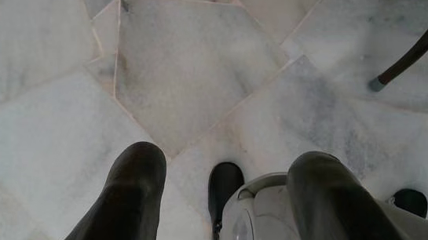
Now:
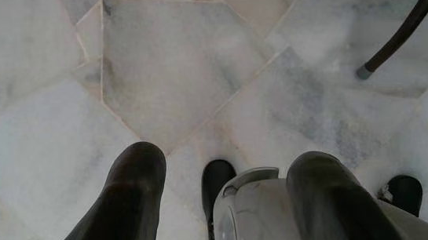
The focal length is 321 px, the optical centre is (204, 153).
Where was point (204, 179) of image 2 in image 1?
[211, 180]
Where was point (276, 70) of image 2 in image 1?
[290, 76]
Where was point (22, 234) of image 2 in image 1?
[25, 224]
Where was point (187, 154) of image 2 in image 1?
[195, 154]
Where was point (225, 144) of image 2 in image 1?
[234, 147]
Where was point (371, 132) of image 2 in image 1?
[379, 144]
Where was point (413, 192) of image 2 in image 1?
[418, 206]
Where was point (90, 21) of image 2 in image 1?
[107, 16]
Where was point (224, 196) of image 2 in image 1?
[239, 199]
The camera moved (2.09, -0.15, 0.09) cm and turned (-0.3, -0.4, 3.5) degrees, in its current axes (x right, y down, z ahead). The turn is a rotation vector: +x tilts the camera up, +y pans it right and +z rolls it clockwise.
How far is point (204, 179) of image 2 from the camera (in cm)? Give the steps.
Match in image 1: (211, 180)
Lens distortion: small
Corrected for the turn = (211, 180) rotated by (0.3, 0.4, -3.5) degrees = (215, 178)
Parallax in x = 215 - 204 = 11 px
Pixels from centre = 215 - 204 = 11 px
Depth = (focal length × move right - pixels from centre × move ahead) / parallax = (321 × 2.09 - 11 × 0.09) / 11 = (670.89 - 0.99) / 11 = 669.9 / 11 = 60.9 cm
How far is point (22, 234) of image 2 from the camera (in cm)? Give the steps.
Match in image 1: (25, 224)
Lens distortion: small
Corrected for the turn = (25, 224) rotated by (0.3, 0.4, -3.5) degrees = (33, 233)
Parallax in x = 33 - 22 = 11 px
Pixels from centre = 33 - 204 = -171 px
Depth = (focal length × move right - pixels from centre × move ahead) / parallax = (321 × 2.09 - (-171) × 0.09) / 11 = (670.89 - (-15.39)) / 11 = 686.28 / 11 = 62.4 cm
